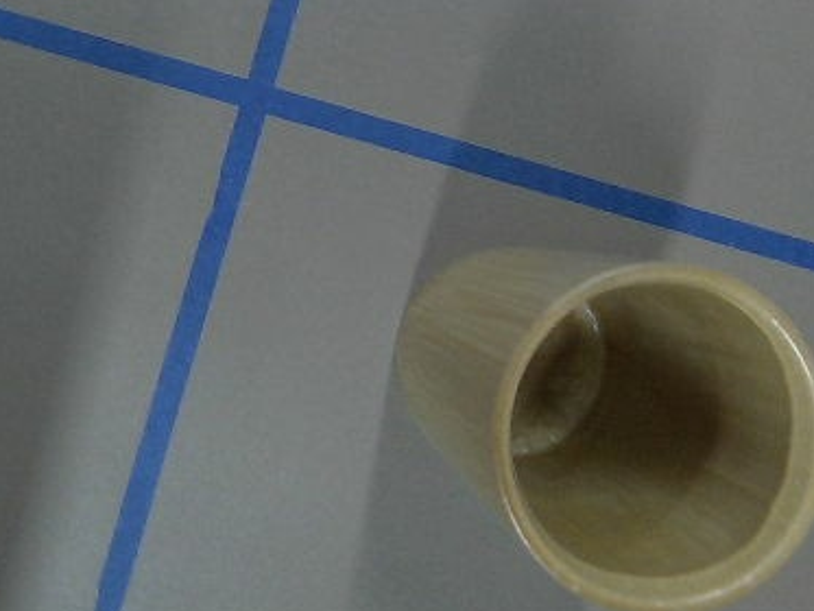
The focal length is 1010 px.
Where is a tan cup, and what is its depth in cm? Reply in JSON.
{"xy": [633, 409], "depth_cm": 33.1}
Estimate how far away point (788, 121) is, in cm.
36.9
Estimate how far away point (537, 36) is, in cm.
36.4
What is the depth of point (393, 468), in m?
0.357
